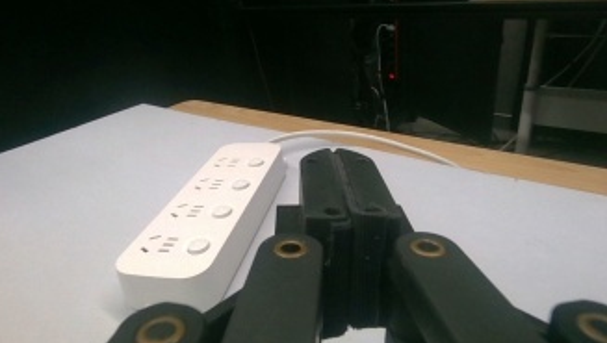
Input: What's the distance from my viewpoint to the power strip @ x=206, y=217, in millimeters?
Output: 304 mm
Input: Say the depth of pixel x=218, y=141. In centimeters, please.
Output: 52.3 cm
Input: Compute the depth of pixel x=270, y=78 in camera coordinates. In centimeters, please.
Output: 168.7 cm
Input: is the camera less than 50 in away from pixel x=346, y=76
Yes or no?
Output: no
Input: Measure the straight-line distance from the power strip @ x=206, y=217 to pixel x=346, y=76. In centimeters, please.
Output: 150.6 cm
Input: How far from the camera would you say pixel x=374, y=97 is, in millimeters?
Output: 2077 mm
